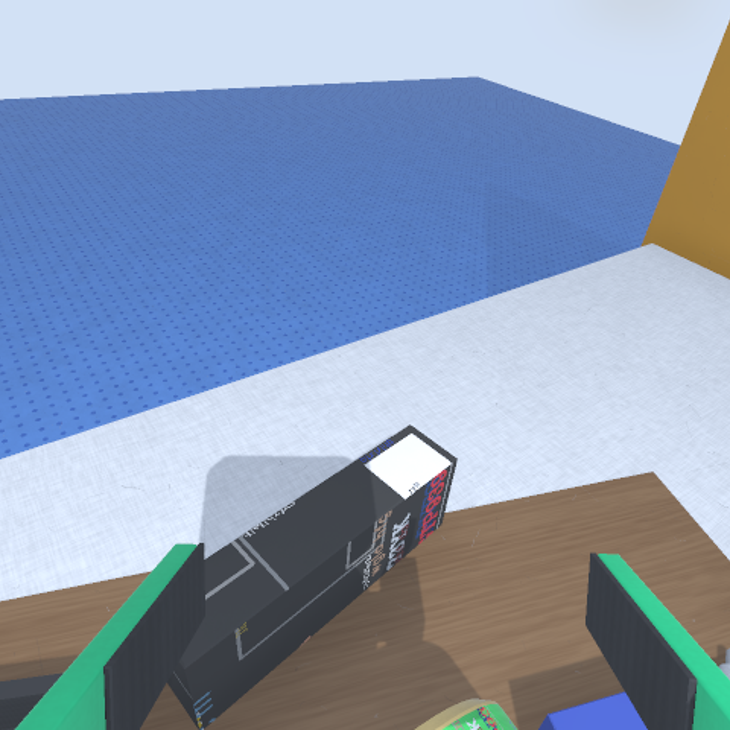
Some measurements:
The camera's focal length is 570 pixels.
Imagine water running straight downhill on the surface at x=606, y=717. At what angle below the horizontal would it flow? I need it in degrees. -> 0
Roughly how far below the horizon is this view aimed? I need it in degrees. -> 37
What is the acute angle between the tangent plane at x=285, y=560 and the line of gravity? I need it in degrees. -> 90
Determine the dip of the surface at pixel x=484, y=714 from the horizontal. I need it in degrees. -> 38
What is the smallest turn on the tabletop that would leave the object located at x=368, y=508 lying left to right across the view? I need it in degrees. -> 44
